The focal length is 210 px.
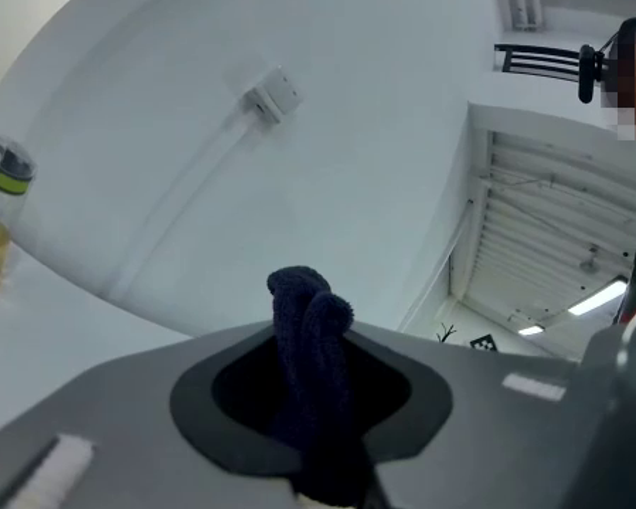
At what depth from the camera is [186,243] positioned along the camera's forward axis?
385mm

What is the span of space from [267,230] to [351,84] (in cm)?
45.2

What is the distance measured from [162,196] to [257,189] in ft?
0.64

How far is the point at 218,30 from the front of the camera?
22.3 centimetres

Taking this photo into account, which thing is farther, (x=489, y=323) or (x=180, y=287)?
(x=489, y=323)

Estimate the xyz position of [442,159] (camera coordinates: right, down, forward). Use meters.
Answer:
(0.705, -0.505, 1.022)

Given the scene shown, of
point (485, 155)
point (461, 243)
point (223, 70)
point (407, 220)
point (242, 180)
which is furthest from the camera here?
point (461, 243)

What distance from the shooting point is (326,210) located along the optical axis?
605 millimetres

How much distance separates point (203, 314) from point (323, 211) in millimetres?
417

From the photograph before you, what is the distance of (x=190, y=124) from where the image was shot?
0.29 m

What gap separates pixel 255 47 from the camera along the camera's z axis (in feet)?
0.91

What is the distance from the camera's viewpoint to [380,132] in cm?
60.7

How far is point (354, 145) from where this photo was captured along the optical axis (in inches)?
22.10

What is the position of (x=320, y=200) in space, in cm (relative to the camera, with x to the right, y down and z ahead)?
(0.8, -14.8, 57.4)

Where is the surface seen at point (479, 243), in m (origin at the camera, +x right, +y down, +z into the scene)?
(2.230, -0.084, 2.592)

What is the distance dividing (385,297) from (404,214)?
20.33 inches

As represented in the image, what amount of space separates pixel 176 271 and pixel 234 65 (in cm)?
42.3

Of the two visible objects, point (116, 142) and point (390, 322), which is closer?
point (116, 142)

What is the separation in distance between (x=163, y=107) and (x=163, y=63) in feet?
0.25

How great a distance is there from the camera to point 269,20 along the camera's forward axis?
0.849 ft

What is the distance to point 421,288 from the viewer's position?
177.0cm

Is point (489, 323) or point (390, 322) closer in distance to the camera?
point (390, 322)

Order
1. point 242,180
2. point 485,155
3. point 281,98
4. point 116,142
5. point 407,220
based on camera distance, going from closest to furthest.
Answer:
1. point 116,142
2. point 281,98
3. point 242,180
4. point 407,220
5. point 485,155
